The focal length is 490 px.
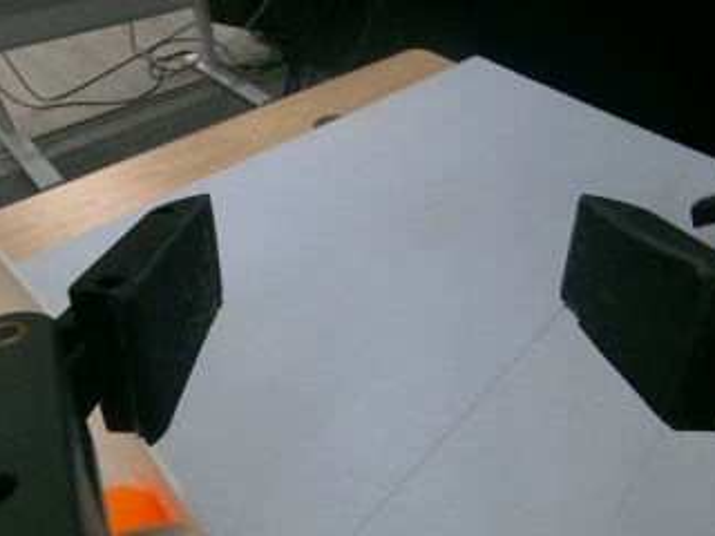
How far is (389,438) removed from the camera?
280mm

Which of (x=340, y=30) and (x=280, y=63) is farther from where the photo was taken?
(x=280, y=63)

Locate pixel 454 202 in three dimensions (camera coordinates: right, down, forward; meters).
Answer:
(0.088, -0.060, 0.439)

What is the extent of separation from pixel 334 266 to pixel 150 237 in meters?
0.285

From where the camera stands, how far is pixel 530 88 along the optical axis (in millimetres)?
616

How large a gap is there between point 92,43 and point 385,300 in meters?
2.505

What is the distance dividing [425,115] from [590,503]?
1.376ft

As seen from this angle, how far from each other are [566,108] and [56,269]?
0.561 meters

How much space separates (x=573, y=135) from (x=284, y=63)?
1.933 metres

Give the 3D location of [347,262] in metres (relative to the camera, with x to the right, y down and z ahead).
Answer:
(-0.008, -0.004, 0.377)

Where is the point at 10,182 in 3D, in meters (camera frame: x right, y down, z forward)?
(-1.079, -0.267, 1.503)

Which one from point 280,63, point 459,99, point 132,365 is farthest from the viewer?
point 280,63

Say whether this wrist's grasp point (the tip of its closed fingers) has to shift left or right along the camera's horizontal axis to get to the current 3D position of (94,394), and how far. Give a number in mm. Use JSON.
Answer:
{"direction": "left", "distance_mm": 48}

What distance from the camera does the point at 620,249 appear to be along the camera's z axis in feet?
0.302

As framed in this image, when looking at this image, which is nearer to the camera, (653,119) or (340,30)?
(653,119)

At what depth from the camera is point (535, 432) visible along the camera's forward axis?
28.9cm

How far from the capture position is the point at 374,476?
0.264 m

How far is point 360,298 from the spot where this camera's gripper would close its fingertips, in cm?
24.6

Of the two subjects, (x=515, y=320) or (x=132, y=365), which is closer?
(x=132, y=365)

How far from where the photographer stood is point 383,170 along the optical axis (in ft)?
1.528

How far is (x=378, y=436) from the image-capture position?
28.1 centimetres

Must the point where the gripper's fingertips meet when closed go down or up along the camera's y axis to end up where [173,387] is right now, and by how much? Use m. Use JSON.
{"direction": "down", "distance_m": 0.026}

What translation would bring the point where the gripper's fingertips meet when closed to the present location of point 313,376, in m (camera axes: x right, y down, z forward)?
(-0.033, 0.073, 0.198)

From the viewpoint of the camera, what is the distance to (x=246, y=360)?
0.311 m

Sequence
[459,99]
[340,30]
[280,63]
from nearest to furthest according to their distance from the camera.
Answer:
1. [459,99]
2. [340,30]
3. [280,63]

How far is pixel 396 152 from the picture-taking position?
19.21 inches

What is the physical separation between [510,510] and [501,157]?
34.8cm
